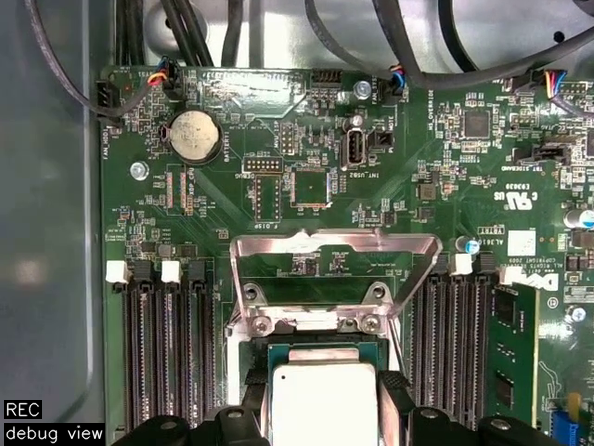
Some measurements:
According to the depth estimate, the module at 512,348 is 14cm from the camera.
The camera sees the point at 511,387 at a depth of 14cm.
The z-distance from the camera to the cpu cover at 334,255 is 16cm.
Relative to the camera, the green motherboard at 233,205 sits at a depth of 16cm.
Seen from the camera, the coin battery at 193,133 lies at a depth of 15cm.
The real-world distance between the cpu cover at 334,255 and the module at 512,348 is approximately 8cm.
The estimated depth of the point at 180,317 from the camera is 15cm.
